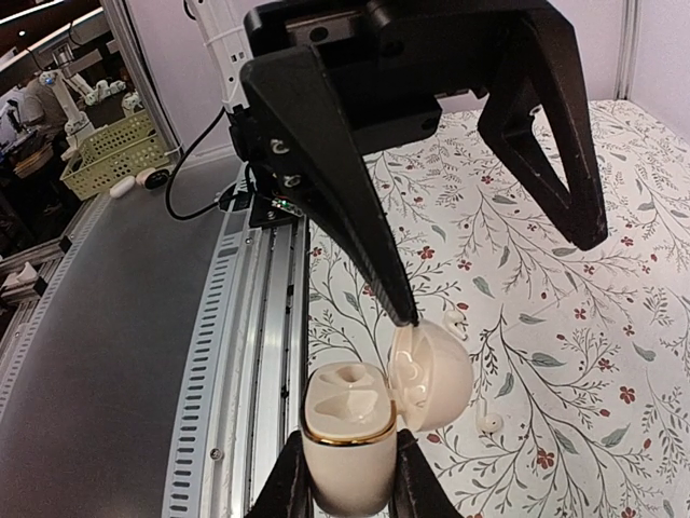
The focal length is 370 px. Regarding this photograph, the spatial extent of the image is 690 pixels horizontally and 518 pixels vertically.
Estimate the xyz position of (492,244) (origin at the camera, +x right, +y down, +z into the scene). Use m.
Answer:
(0.164, -0.013, 0.390)

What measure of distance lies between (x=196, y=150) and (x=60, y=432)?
593 millimetres

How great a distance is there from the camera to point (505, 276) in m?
0.355

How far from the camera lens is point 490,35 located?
10.3 cm

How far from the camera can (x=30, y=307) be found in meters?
0.490

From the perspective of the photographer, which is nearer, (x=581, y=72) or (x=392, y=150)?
(x=581, y=72)

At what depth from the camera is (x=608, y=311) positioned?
295 millimetres

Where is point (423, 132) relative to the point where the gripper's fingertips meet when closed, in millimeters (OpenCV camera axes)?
(31, -104, 53)

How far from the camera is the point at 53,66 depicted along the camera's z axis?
585mm

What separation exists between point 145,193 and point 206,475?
0.588 meters

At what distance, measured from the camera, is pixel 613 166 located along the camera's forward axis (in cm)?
44.5

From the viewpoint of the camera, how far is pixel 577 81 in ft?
0.302

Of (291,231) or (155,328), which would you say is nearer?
(155,328)

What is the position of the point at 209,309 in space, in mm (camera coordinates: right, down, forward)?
(-157, 61, 402)

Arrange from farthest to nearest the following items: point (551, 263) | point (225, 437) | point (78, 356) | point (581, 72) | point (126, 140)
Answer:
1. point (126, 140)
2. point (78, 356)
3. point (551, 263)
4. point (225, 437)
5. point (581, 72)

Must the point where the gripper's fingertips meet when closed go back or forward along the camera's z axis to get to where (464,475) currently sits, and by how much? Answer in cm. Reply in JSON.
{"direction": "forward", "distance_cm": 13.8}

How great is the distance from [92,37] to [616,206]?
42.03 inches

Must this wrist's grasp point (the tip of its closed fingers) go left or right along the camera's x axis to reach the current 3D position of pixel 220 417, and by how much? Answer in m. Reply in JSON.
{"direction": "left", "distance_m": 0.117}

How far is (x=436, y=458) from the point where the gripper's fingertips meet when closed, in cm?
19.6

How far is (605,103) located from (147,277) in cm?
91.3

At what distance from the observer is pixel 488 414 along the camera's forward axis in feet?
0.841

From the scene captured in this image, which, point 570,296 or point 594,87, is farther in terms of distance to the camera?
point 594,87

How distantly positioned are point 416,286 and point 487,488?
8.19 inches

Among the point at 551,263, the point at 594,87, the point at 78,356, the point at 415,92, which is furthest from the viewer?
the point at 594,87

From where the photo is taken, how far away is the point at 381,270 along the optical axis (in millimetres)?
88

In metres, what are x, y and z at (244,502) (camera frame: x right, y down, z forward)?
(-0.082, 0.198, 0.243)

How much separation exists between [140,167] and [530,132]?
0.826m
